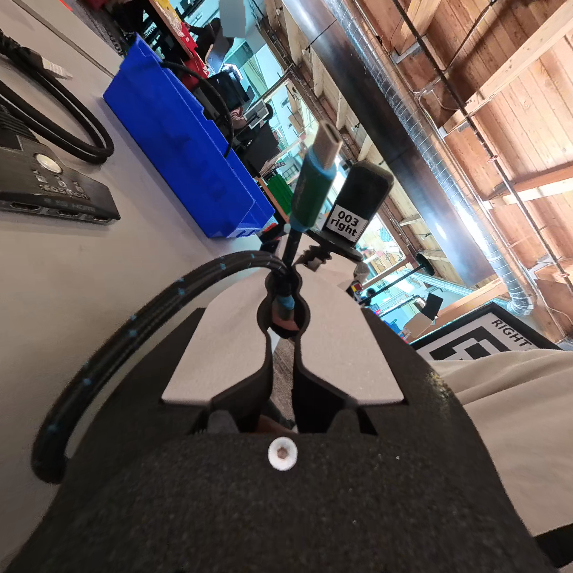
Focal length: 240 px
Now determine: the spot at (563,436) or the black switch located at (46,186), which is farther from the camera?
The spot at (563,436)
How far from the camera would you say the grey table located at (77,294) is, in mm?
Approximately 162 mm
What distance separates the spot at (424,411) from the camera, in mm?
Approximately 60 mm
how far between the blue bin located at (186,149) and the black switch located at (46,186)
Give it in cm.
Approximately 24.7 cm
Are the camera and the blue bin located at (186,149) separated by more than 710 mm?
Nope
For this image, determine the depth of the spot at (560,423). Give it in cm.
Approximately 23.8 cm
